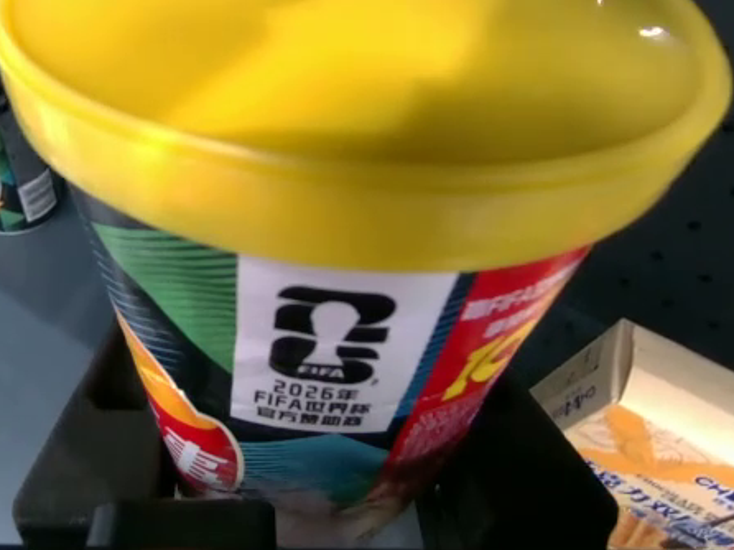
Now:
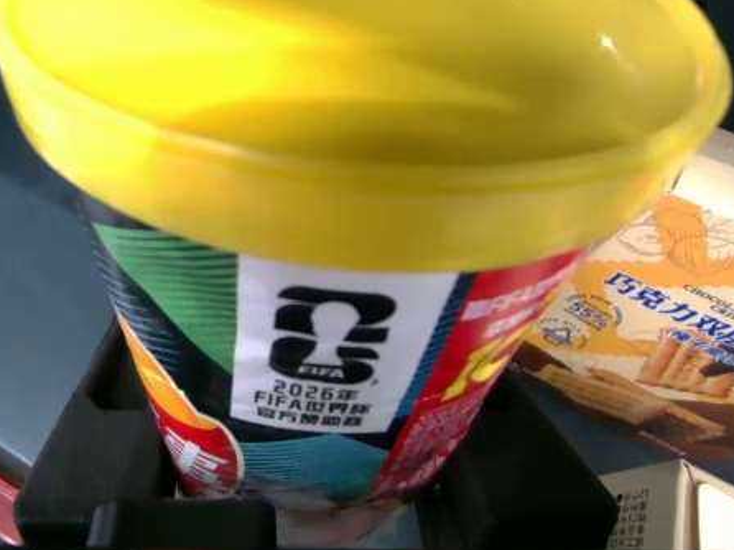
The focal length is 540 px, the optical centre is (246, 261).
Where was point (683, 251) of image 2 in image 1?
[633, 448]
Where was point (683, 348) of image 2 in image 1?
[643, 523]
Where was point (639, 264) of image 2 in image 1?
[597, 452]
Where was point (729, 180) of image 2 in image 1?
[665, 396]
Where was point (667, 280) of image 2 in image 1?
[622, 468]
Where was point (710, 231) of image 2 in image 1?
[652, 436]
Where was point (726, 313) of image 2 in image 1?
[675, 501]
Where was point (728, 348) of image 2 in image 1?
[681, 528]
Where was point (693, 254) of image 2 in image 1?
[641, 452]
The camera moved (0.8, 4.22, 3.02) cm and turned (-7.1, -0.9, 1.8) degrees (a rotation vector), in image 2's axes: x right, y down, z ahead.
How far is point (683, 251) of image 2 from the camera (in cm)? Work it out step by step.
Same point in image 1: (633, 448)
Lens distortion: small
With the camera's turn undone = (633, 448) rotated by (7.1, 0.9, -1.8) degrees = (637, 366)
Shift in y = 366 - 251 = 115 px
Pixels from centre = 366 - 261 = 105 px
Depth = (focal length * move down - pixels from centre * move ahead) / shift = (540 * 4.22 - 105 * 3.02) / 115 = (2278.8 - 317.1) / 115 = 1961.7 / 115 = 17.1 cm
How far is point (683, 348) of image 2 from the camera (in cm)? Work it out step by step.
Same point in image 1: (643, 523)
Lens distortion: small
With the camera's turn undone = (643, 523) rotated by (7.1, 0.9, -1.8) degrees = (643, 435)
Shift in y = 435 - 348 = 87 px
Pixels from centre = 435 - 261 = 174 px
Depth = (focal length * move down - pixels from centre * move ahead) / shift = (540 * 4.22 - 174 * 3.02) / 87 = (2278.8 - 525.48) / 87 = 1753.32 / 87 = 20.2 cm
